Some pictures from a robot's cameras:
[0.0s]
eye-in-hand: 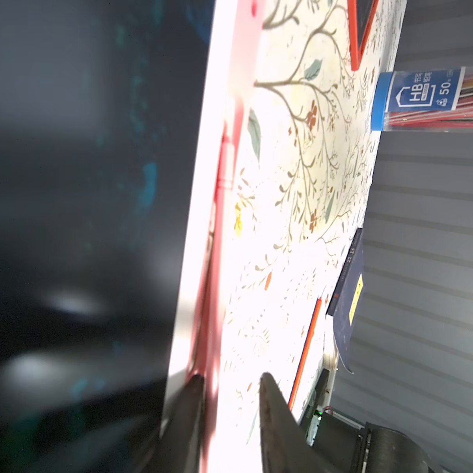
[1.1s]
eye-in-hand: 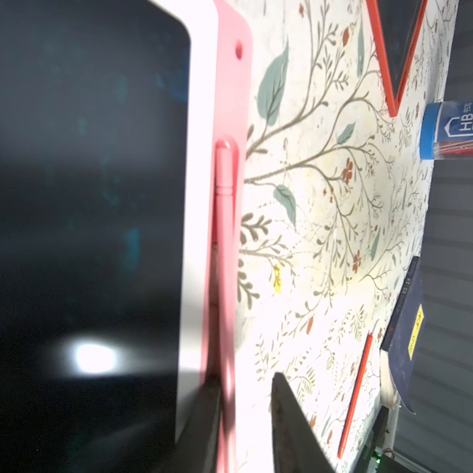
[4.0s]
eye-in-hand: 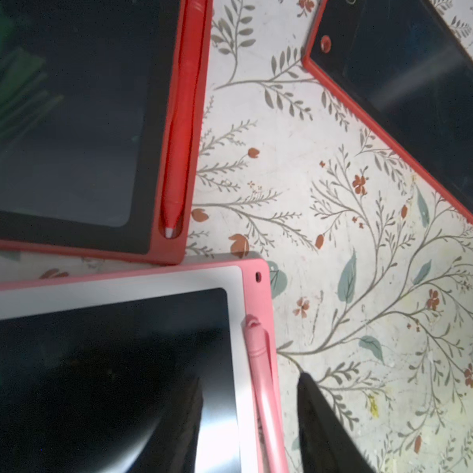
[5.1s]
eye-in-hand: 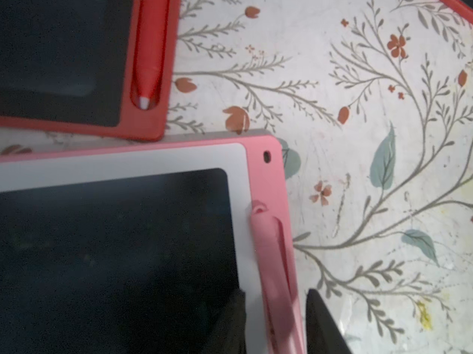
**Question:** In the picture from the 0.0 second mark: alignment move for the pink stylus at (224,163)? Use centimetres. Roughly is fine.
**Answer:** Left by 0 cm, then up by 7 cm.

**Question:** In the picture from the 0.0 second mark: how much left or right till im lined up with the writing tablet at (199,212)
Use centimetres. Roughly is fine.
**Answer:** Left by 1 cm.

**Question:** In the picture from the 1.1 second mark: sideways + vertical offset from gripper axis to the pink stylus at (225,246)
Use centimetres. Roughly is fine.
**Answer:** Left by 1 cm, then up by 5 cm.

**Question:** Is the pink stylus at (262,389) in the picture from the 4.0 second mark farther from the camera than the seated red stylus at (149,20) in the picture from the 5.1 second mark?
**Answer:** Yes.

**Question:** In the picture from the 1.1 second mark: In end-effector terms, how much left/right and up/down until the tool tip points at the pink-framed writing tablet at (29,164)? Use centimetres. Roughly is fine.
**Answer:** Left by 4 cm, then up by 8 cm.

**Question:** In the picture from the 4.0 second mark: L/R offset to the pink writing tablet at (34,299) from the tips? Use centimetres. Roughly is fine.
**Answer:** Left by 8 cm.

